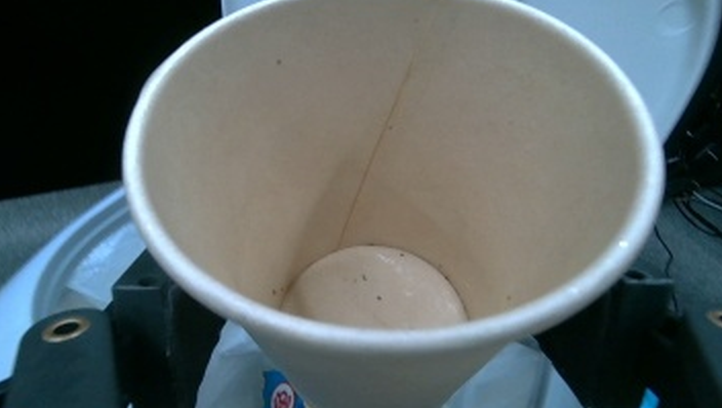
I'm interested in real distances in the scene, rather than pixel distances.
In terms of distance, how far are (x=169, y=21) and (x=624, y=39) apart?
119.0 cm

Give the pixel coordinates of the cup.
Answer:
(390, 206)

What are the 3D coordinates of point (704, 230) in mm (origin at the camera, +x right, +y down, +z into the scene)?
(1153, 89, 1574)

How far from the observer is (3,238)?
126.5cm

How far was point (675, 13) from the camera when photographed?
11.5 centimetres

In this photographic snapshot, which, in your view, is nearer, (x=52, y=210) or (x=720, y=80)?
(x=52, y=210)

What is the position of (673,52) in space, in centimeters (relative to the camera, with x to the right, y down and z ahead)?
(8.0, -3.9, 11.9)

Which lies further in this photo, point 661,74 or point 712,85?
point 712,85

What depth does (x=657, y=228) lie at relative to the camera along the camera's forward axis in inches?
61.71

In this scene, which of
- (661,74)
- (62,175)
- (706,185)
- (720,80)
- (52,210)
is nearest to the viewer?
(661,74)

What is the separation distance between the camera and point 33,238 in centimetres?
127.3

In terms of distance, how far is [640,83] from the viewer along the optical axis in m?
0.126

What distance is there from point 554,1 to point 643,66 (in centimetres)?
3.0

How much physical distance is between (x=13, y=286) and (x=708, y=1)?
220 millimetres

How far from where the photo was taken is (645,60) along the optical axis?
12.4 cm

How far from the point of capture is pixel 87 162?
1.225 meters

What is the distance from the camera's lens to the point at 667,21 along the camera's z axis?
11.7 centimetres

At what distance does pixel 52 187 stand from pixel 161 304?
57.31 inches
